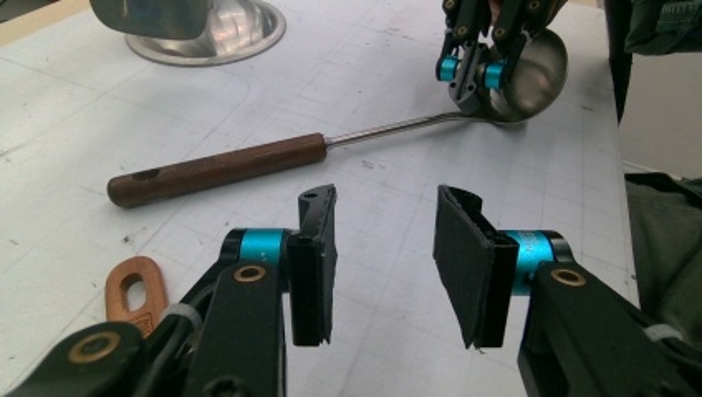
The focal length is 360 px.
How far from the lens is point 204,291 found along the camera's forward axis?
0.232ft

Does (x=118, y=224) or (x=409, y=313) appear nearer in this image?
(x=409, y=313)

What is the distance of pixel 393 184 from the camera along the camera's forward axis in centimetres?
22.7

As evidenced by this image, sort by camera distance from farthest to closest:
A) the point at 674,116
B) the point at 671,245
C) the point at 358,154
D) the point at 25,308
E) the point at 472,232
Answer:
1. the point at 674,116
2. the point at 671,245
3. the point at 358,154
4. the point at 25,308
5. the point at 472,232

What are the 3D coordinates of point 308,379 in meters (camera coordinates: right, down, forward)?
(-0.017, 0.077, 0.151)

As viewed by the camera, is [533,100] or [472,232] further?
[533,100]

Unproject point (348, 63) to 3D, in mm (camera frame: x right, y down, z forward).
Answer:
(-1, -118, 317)

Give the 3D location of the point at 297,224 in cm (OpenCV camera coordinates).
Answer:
(-2.9, 1.5, 20.3)

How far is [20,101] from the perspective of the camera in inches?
10.29

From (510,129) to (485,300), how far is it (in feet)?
0.744

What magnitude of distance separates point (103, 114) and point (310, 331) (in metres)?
0.260

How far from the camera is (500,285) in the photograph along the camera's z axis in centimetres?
7.4

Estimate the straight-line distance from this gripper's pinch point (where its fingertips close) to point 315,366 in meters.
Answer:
0.083

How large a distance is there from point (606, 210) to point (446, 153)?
0.344 feet

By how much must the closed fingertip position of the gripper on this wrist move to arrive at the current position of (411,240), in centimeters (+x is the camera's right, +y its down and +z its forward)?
(2.4, 1.8, 8.7)

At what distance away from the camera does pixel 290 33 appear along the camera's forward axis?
34.8 cm

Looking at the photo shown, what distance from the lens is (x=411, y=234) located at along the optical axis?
202mm

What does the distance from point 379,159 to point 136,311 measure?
0.526 ft

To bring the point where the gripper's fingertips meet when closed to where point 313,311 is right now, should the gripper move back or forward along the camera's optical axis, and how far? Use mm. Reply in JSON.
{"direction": "back", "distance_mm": 36}

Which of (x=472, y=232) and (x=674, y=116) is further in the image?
(x=674, y=116)

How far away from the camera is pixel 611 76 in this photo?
33.2 centimetres

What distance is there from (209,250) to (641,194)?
0.360 m

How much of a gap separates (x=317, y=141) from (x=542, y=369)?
181 mm

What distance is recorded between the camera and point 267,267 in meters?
0.071

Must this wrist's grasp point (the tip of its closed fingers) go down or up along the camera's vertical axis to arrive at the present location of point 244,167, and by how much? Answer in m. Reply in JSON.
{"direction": "up", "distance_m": 0.024}

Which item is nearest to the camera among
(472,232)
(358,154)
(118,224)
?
(472,232)

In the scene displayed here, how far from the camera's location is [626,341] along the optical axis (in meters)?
0.053
